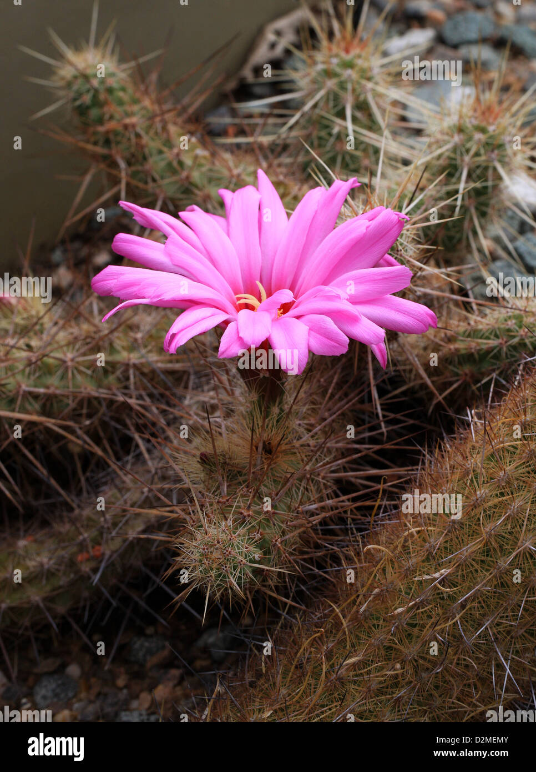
Quick check: how far is the pink petal at (x=157, y=287) from the pink cactus flower at (x=270, y=274) in metres? Round it.
0.04 m
Please estimate the real-world length of the pink cactus flower at (x=270, y=274), taking its longest visible dimension. In metres, please. Round it.
0.08 m
check: width of the pink petal at (x=157, y=287) < 0.02 m? Return a boolean.
true
